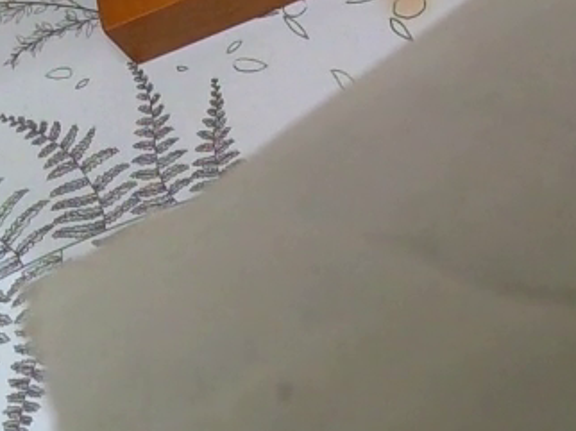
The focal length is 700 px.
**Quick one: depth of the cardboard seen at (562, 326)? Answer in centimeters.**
about 14.0 cm

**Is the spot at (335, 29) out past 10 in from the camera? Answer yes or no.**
no

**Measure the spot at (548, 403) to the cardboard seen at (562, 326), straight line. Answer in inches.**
about 0.6 in

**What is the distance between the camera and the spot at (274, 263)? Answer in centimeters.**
about 17.2 cm

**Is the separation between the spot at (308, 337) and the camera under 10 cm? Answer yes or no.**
no

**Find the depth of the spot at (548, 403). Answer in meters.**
about 0.134 m

